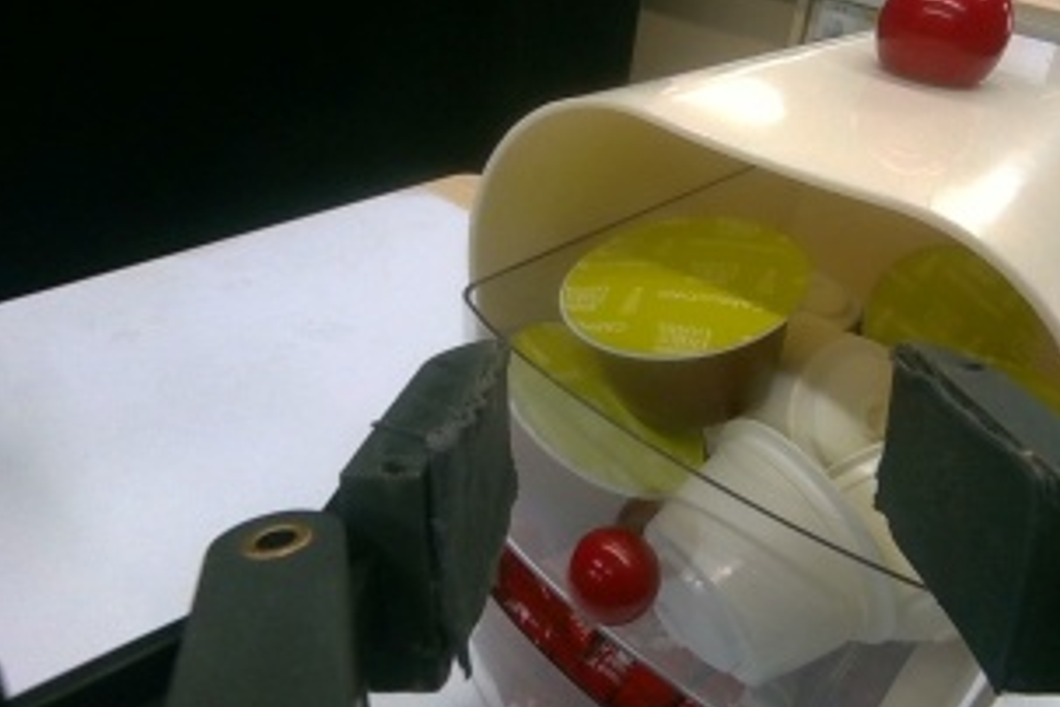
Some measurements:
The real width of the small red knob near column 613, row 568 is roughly 0.016 m.
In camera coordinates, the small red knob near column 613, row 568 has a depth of 0.133 m.
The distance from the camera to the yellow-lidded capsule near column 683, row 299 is 0.158 m.
